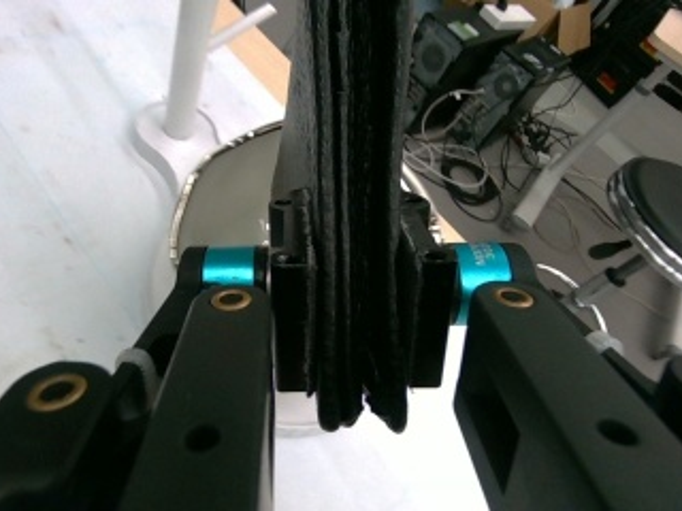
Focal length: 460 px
Out of pixel (425, 124) and pixel (173, 28), closest to the camera is pixel (173, 28).
The scene depth at pixel (589, 75) is 2.40 metres.
The depth of pixel (544, 58) is 1.53 metres.
The estimated depth of pixel (557, 103) from the camera is 2.13 metres.
In this image, the depth of pixel (608, 328) is roughly 1.41 metres.
Pixel (616, 107) sits 1.46 metres from the camera.
